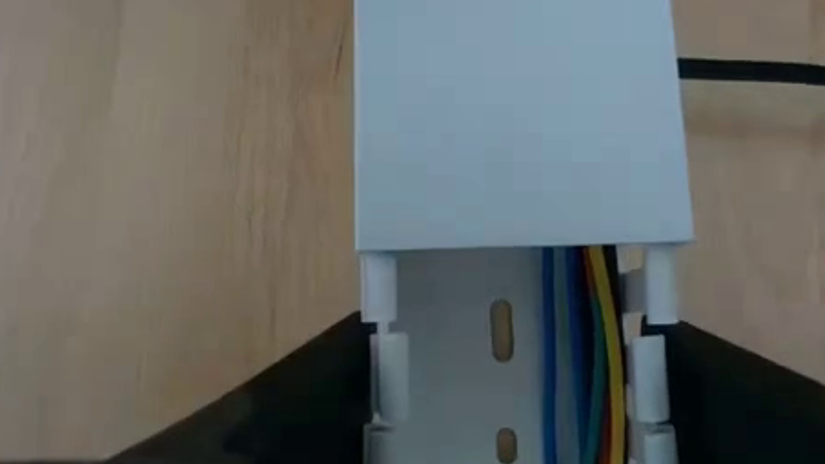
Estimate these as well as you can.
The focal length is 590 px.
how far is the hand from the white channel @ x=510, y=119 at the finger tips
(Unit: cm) About 4.1 cm.
